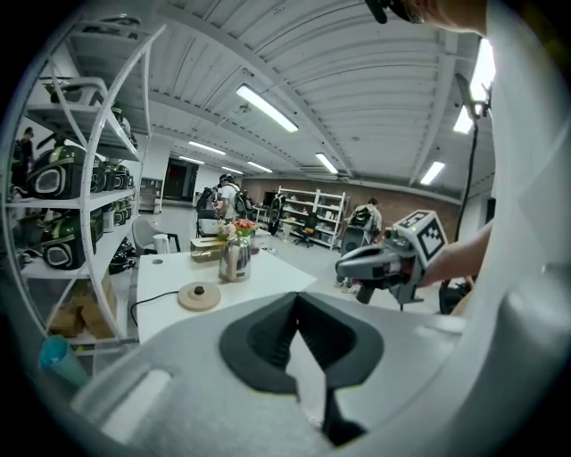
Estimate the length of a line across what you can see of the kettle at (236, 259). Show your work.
Actual size ≈ 13.9 cm
Edge pixels: (220, 259), (250, 259)
Size in the image = 250 - 220 = 30 px
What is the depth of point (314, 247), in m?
4.485
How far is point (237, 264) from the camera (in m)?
0.563
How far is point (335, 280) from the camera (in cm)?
252.2
